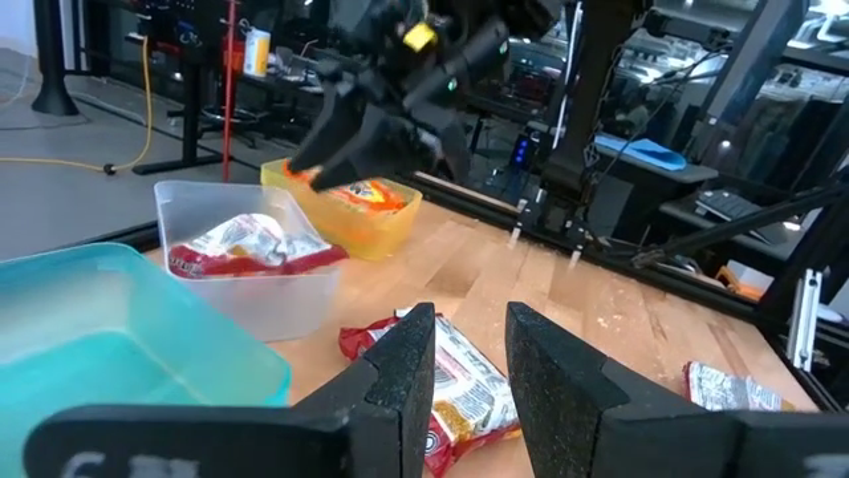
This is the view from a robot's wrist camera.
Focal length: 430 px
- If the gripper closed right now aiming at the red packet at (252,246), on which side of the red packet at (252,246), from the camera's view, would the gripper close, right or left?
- right
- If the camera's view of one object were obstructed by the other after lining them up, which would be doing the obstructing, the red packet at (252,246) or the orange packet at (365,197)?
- the red packet
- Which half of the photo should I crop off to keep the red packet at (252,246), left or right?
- right
